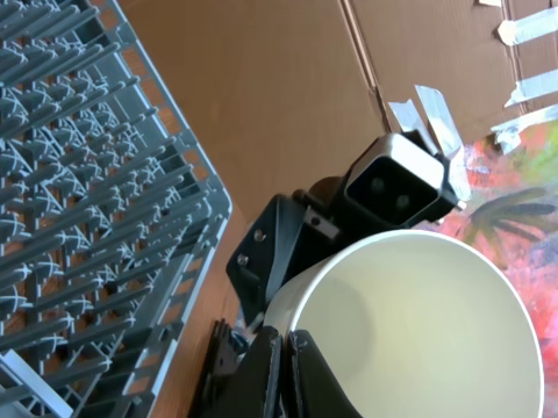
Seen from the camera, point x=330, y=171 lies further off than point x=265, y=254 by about 76.3 cm.
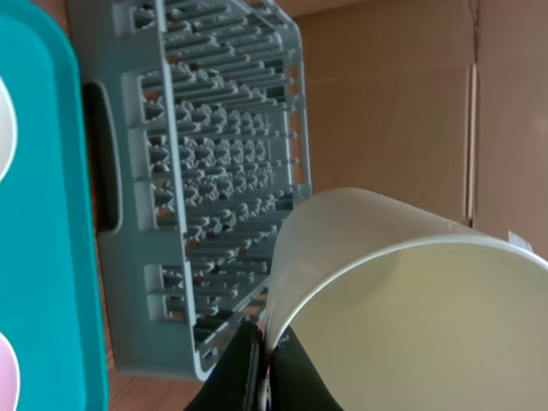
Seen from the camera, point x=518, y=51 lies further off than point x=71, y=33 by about 51.5 cm.
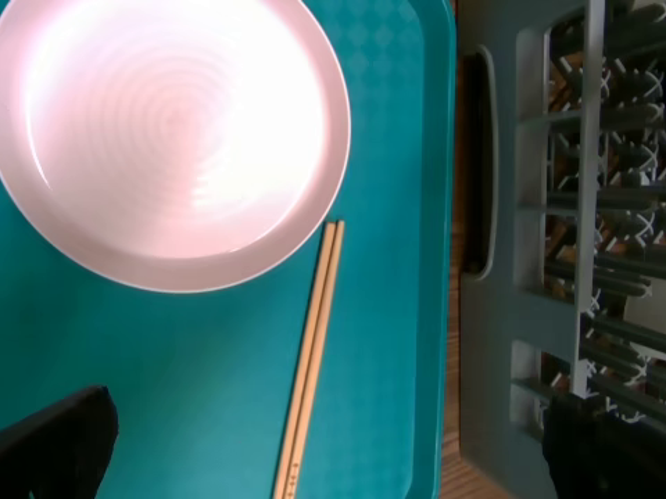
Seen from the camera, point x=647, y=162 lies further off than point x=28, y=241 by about 10.5 cm.
